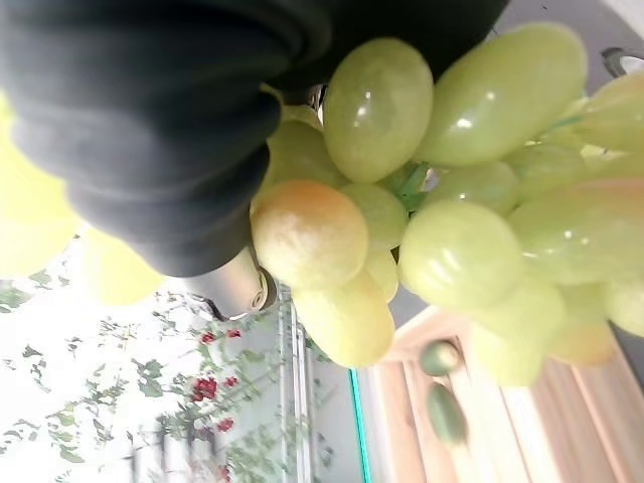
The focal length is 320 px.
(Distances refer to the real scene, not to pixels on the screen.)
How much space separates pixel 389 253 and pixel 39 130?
91 millimetres

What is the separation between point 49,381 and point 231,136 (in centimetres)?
92.0

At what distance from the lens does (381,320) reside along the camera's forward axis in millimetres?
95

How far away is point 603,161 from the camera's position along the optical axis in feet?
0.287

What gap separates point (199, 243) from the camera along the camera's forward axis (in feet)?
0.217

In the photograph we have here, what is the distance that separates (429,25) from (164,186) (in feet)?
0.223

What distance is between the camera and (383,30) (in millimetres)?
71

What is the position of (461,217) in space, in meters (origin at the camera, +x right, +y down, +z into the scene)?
(0.038, -0.010, 0.079)

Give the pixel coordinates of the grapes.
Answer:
(432, 252)

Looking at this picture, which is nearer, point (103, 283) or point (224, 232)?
point (224, 232)

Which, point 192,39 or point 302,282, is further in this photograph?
point 302,282

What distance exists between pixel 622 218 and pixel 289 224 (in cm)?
7.5

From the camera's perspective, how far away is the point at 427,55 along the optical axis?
0.081 meters

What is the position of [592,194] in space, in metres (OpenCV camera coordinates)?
(0.068, -0.015, 0.075)

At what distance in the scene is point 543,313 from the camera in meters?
0.087

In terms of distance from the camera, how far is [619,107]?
0.084 meters

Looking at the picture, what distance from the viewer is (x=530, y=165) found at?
88mm
